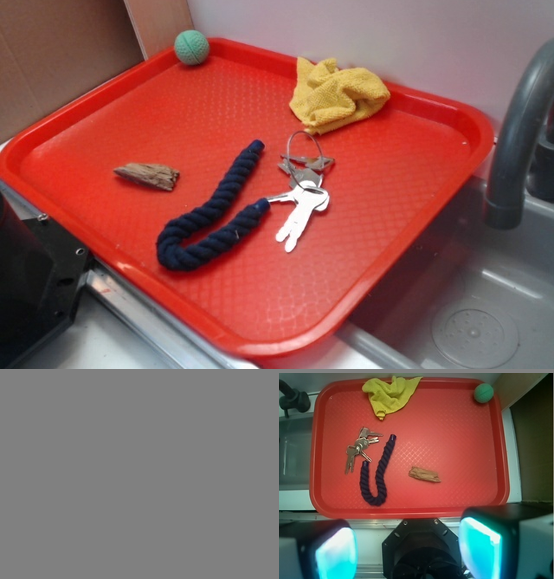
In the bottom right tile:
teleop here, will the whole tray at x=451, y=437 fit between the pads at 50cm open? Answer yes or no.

Yes.

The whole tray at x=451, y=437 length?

Roughly 39.7cm.

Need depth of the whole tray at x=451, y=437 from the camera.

Roughly 29.2cm.

